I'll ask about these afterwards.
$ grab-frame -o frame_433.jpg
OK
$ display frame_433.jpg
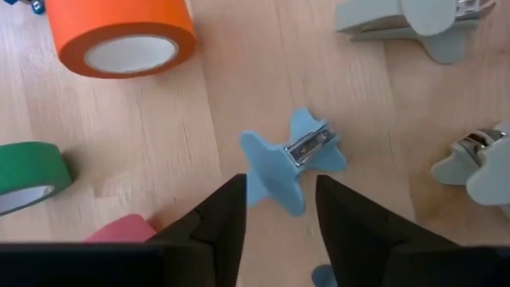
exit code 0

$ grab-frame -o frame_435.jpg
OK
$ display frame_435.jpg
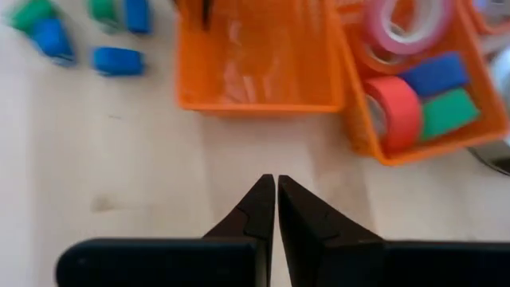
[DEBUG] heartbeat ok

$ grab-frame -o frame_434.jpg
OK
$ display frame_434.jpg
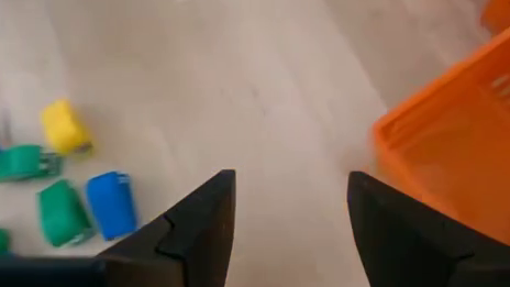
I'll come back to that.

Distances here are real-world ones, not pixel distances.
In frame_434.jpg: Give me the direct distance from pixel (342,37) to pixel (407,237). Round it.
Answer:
Somewhere around 20 cm.
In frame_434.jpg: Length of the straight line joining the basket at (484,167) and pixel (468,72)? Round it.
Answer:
The distance is about 7 cm.
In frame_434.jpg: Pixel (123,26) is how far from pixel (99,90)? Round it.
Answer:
Approximately 5 cm.
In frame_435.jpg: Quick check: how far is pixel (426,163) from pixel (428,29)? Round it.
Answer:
That's roughly 12 cm.
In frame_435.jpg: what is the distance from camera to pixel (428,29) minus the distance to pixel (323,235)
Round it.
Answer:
That's about 14 cm.
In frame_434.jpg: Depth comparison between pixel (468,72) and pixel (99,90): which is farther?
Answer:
Probably pixel (99,90).
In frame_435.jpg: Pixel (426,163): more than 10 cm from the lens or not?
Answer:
Yes
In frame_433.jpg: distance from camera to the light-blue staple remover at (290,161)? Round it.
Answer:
I'd say 11 cm.
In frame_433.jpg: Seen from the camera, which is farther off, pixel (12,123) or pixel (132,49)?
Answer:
Pixel (12,123), I'd say.
